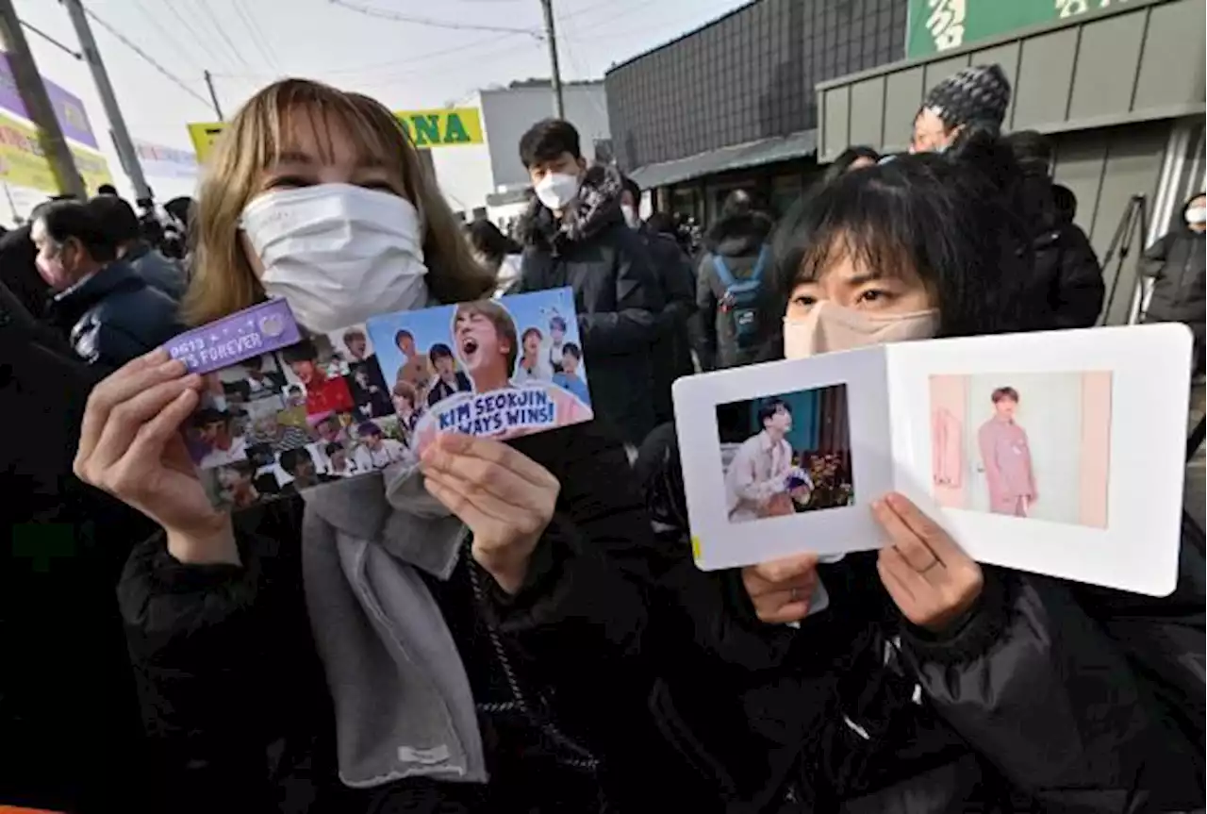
Can you tell whether the white face mask at x=337, y=254 is broader than 7 cm?
Answer:
Yep
What's the range from the camera to the gray scarf at x=388, y=631?
Answer:
63.5 cm
How long is the printed photo booklet at x=952, y=451?
Answer:
35.4 cm
